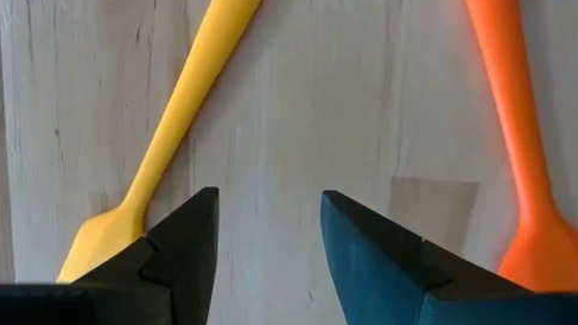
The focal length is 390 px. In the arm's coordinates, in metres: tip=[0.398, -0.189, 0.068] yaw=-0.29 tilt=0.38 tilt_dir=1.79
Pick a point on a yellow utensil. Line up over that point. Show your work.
Yellow utensil: at (113, 229)
Where the gripper would land: (282, 188)
Offset right in the picture ≈ -0.076 m
Offset up in the picture ≈ -0.021 m
Picture right, in the arm's axes = (cos(yaw), sin(yaw)) = (cos(-0.29), sin(-0.29)) = (0.958, -0.286)
Picture up, in the arm's axes = (-sin(yaw), cos(yaw)) = (0.286, 0.958)
Move = offset right · picture right + offset up · picture up = -0.076 · (0.958, -0.286) + (-0.021) · (0.286, 0.958) = (-0.079, 0.002) m
Target = tip + move = (0.398, -0.189) + (-0.079, 0.002) = (0.319, -0.187) m
Distance to move = √((-0.079)² + 0.002²) = 0.079 m
Lined up before moving (within 0.02 m)? 0.079 ≥ 0.02, so no
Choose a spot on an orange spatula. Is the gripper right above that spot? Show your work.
Orange spatula: at (556, 261)
Where the gripper would land: (282, 188)
Offset right in the picture ≈ 0.098 m
Offset up in the picture ≈ -0.023 m
Picture right, in the arm's axes = (cos(yaw), sin(yaw)) = (cos(-0.29), sin(-0.29)) = (0.958, -0.286)
Picture up, in the arm's axes = (-sin(yaw), cos(yaw)) = (0.286, 0.958)
Move = offset right · picture right + offset up · picture up = 0.098 · (0.958, -0.286) + (-0.023) · (0.286, 0.958) = (0.087, -0.050) m
Target = tip + move = (0.398, -0.189) + (0.087, -0.050) = (0.485, -0.239) m
Distance to move = √(0.087² + (-0.050)²) = 0.100 m
Lined up (within 0.02 m)? 0.100 ≥ 0.02, so no
